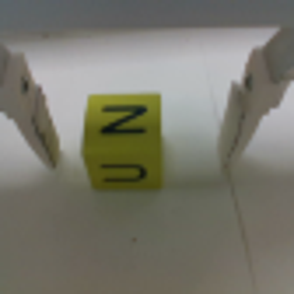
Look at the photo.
i wonder if the yellow block at column 120, row 148 is wider than 6 centimeters
(Y/N)

N

The yellow block at column 120, row 148 is how far from the camera in centimetres?

15.7 centimeters

